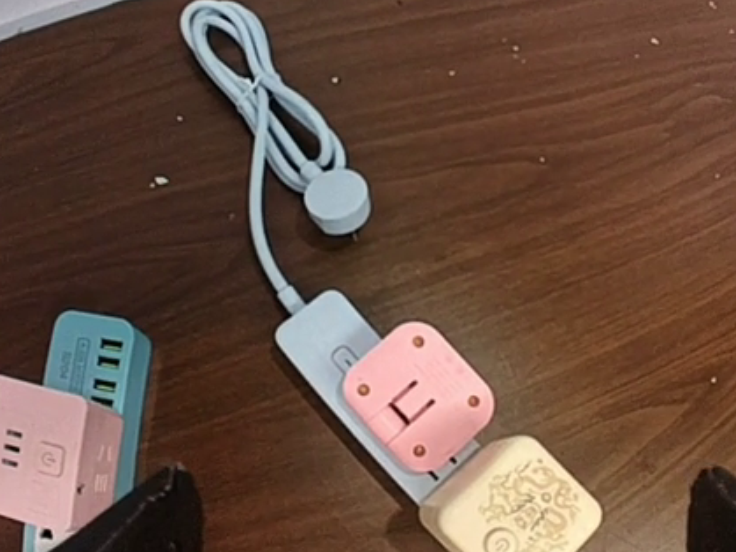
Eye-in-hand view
Compared with 3 cm, is the pink plug narrower? True or false?

false

Is the light blue strip at column 317, row 334 a place that the pink cube adapter reaches by moving closer to the camera or farther from the camera?

farther

left or right: which way must the pink cube adapter shift to be centred horizontally in the frame?

right

What horizontal direction, left or right, takes the light blue strip at column 317, row 334 to the teal strip at column 93, row 364 in this picture?

left

right or left: where does the beige cube at column 512, row 515 have to go to get to the teal strip at column 93, row 364?

left

Within the camera frame, is the beige cube at column 512, row 515 situated up or down from the teal strip at column 93, row 364?

down

To get the pink cube adapter to the teal strip at column 93, row 364, which way does it have to go in the frame: down or up?

up

Horizontal direction for moving the teal strip at column 93, row 364 to the pink plug? (left/right)

right

